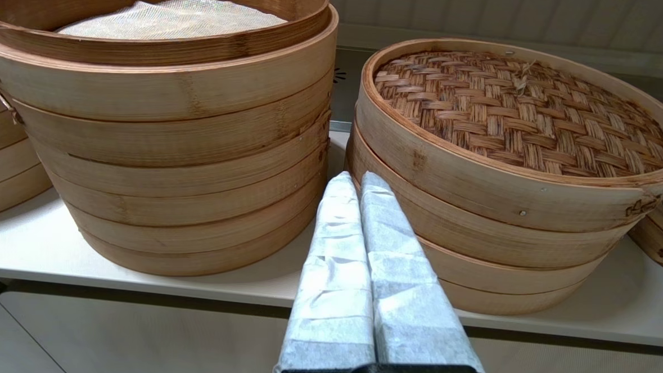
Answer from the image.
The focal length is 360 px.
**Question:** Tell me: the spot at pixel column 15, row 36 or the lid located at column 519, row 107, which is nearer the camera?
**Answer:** the spot at pixel column 15, row 36

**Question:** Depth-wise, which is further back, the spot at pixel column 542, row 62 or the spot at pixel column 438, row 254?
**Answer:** the spot at pixel column 542, row 62

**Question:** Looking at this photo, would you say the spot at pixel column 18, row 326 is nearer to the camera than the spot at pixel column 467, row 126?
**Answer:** no

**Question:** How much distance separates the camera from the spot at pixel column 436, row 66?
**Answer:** 35.8 cm

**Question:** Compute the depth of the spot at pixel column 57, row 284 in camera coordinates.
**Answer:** 32.6 cm

